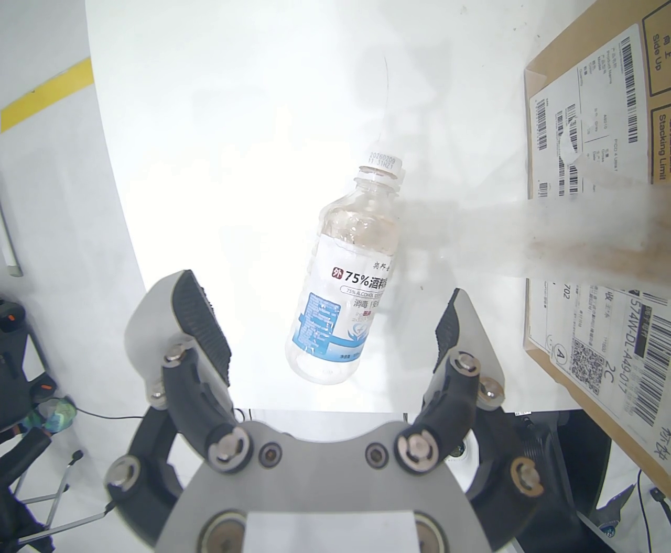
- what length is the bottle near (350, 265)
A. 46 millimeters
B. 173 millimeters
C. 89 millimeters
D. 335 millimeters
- B.
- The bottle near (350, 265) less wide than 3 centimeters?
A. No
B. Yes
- A.
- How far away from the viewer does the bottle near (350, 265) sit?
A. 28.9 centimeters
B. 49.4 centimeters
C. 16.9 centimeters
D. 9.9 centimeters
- C.
